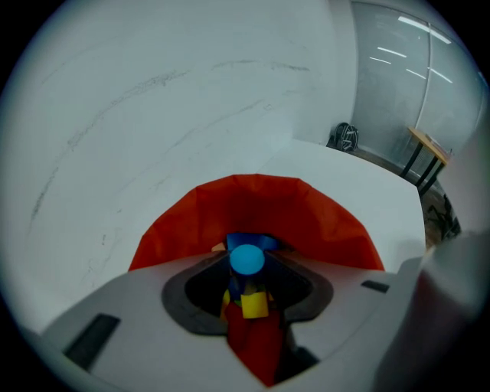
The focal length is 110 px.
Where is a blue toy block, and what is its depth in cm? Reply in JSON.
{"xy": [248, 259], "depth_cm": 7.6}
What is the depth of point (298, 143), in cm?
45.2
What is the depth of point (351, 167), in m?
0.310
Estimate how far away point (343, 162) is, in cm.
33.1
